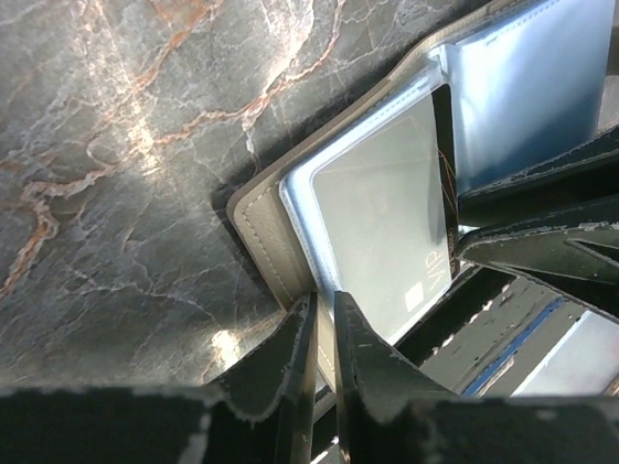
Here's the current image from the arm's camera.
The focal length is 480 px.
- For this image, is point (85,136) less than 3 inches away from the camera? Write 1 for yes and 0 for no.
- 0
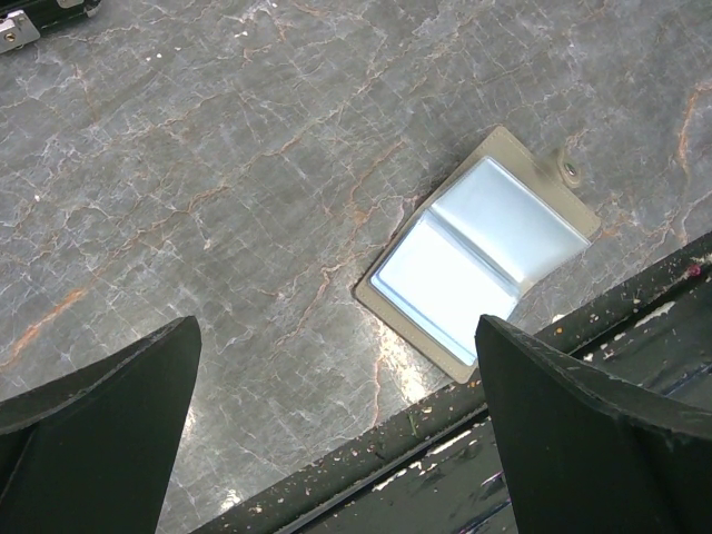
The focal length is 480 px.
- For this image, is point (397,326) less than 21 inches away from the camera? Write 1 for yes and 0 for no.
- 1
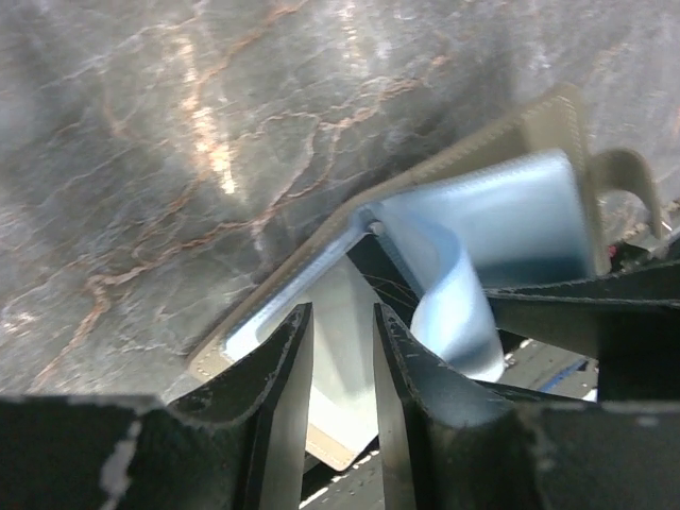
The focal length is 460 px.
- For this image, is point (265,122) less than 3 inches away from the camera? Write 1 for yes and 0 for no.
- 0
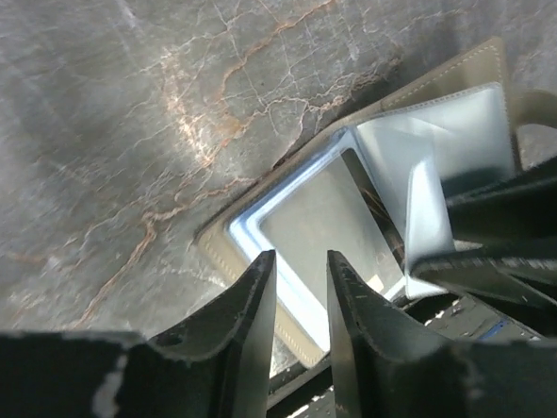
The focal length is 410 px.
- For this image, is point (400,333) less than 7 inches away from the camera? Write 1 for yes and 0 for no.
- 1
